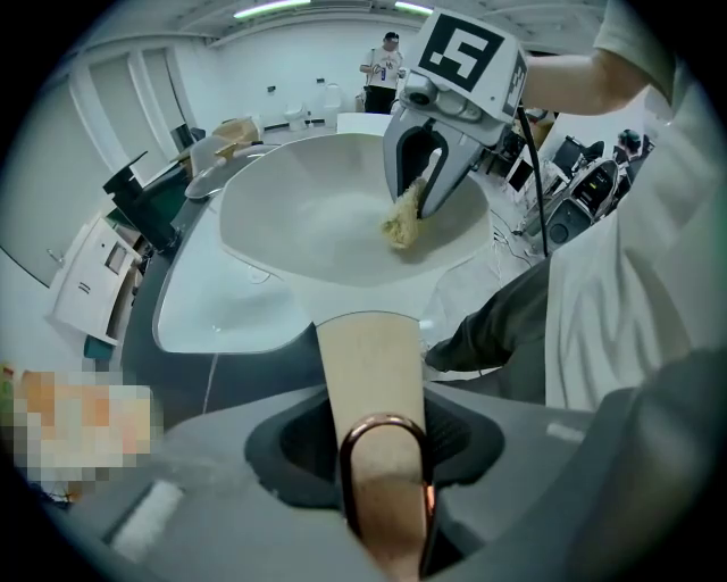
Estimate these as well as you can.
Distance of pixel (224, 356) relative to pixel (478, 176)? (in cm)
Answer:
311.7 centimetres.
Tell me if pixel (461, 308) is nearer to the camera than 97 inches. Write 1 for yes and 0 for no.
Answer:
1
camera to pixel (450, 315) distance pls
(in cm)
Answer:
99.2 centimetres.
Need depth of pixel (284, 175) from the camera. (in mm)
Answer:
214 millimetres.
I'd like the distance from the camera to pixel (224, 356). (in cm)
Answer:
15.3 centimetres.
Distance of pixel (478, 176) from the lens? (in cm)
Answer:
194.6 centimetres.
